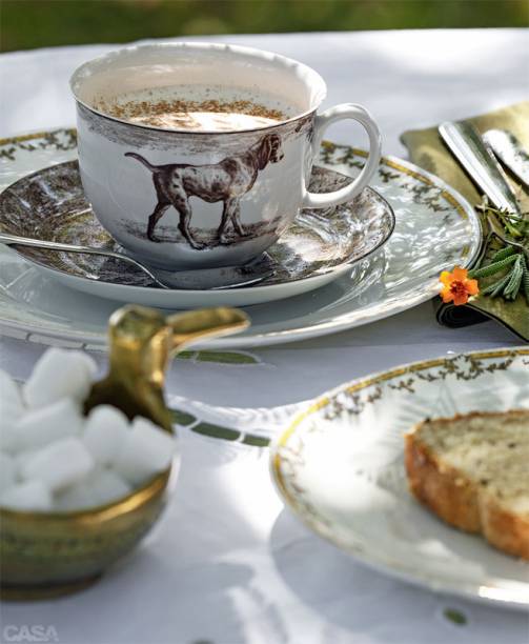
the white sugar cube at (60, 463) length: 0.8 inches
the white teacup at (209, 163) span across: 4.7 inches
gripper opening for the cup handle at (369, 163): 1.1 inches
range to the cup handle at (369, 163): 27.2 inches
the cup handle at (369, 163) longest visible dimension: 1.7 inches
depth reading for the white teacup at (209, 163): 25.2 inches
